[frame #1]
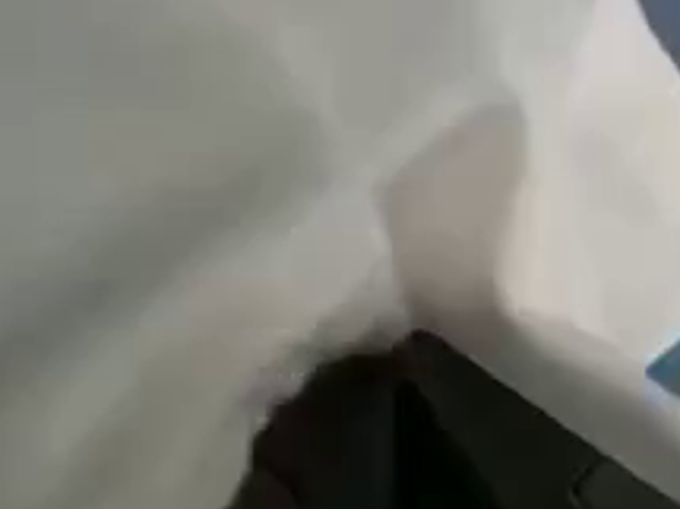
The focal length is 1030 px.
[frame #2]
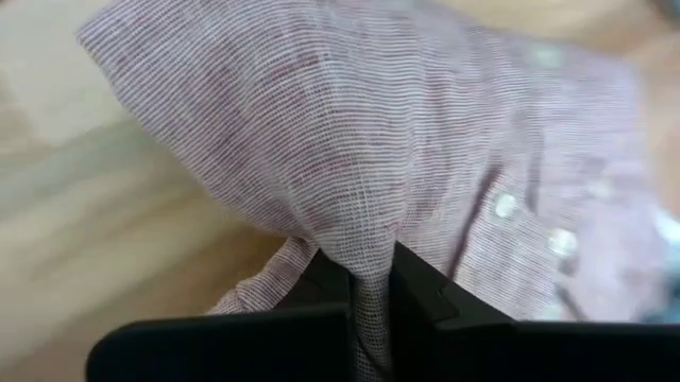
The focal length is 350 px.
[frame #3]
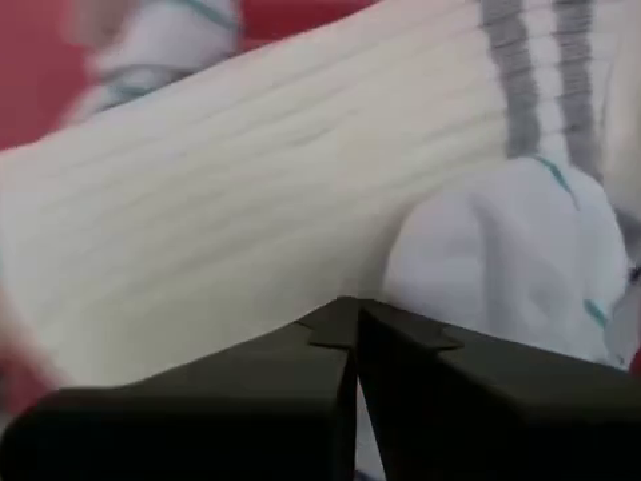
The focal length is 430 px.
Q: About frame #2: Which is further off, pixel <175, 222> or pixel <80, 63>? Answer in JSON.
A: {"value": "pixel <175, 222>"}
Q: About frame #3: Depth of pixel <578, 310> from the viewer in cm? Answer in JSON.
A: {"value_cm": 9.8}
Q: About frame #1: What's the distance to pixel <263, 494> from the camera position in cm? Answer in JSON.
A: {"value_cm": 6.9}
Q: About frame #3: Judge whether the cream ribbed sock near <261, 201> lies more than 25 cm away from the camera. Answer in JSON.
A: {"value": false}
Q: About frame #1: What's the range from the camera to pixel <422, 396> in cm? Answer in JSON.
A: {"value_cm": 8.8}
